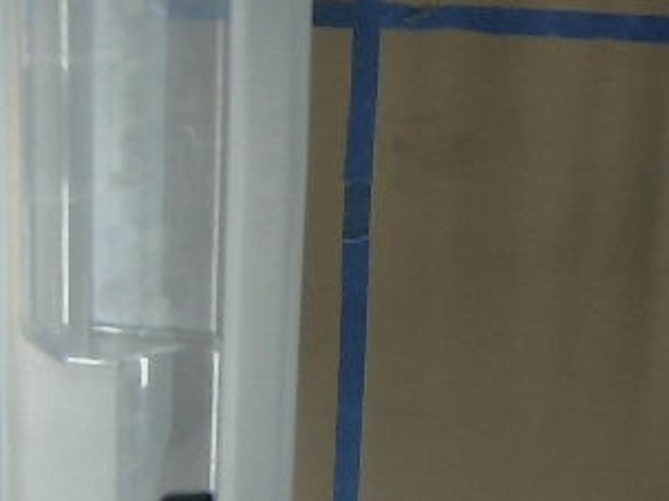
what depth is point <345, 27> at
Roughly 36.5 centimetres.

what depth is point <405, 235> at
Roughly 38.6 centimetres.

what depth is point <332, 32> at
Roughly 36.6 centimetres.

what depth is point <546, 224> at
Roughly 38.1 centimetres.

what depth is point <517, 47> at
Roughly 36.2 centimetres.

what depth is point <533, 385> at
Roughly 40.0 centimetres.

